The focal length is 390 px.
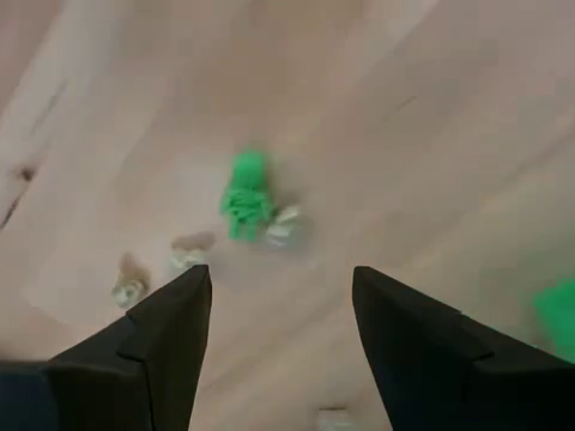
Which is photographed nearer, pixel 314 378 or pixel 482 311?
pixel 482 311

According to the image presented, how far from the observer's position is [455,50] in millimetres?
128

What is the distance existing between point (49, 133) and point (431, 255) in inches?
6.21

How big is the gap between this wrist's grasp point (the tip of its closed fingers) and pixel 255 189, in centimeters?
4.7

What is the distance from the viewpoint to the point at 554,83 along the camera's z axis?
13.4 cm

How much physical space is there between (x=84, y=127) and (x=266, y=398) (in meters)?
0.16

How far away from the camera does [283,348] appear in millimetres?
191

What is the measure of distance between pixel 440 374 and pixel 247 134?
0.10 metres

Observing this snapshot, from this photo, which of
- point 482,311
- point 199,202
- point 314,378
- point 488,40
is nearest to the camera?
point 488,40

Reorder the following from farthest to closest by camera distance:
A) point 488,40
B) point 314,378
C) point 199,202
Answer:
point 314,378 → point 199,202 → point 488,40

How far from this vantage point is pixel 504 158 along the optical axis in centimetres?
14.6

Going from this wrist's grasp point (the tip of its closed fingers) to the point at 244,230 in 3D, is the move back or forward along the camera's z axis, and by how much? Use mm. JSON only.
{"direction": "forward", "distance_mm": 45}

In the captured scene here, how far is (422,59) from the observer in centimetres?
12.9

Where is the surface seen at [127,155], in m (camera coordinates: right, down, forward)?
(-0.060, -0.023, 0.141)

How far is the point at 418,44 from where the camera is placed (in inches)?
4.99

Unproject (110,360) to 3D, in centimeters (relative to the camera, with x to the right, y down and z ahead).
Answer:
(-2.6, 2.2, 5.5)

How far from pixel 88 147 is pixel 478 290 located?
171mm

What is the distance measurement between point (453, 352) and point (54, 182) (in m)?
0.15

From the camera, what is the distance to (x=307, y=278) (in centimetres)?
17.1

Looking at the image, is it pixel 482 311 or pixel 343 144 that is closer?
pixel 343 144

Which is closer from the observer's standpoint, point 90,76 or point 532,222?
point 90,76

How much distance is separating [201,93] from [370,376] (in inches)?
6.30

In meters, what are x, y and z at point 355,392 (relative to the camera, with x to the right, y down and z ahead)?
(0.035, 0.093, 0.208)

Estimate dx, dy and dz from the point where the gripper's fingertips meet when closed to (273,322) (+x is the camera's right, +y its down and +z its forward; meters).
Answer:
(-0.007, 0.031, 0.073)

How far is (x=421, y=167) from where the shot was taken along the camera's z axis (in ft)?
0.48

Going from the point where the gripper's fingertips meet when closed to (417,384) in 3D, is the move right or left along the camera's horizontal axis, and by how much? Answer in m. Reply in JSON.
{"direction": "right", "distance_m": 0.025}

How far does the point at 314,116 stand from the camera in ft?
0.45
